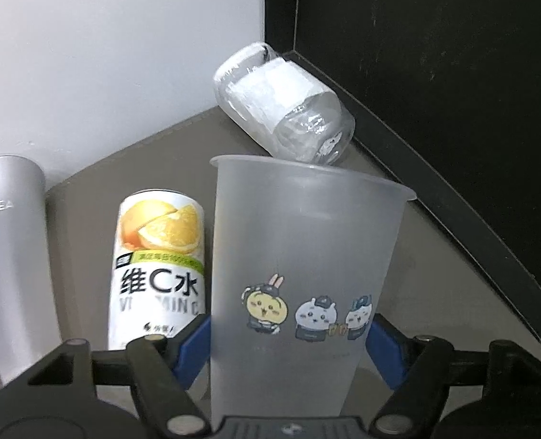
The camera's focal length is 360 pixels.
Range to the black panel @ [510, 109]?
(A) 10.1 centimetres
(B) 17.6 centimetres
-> B
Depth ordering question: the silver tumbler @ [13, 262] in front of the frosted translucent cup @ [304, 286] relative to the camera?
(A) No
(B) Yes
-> A
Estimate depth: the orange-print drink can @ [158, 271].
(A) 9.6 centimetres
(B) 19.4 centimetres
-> B
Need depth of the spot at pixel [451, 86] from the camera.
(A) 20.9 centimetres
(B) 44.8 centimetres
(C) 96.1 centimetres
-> A
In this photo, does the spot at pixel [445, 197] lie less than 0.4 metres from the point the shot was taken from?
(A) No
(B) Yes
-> B
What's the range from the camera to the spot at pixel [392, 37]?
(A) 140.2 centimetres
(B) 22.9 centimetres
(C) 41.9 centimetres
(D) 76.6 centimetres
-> B
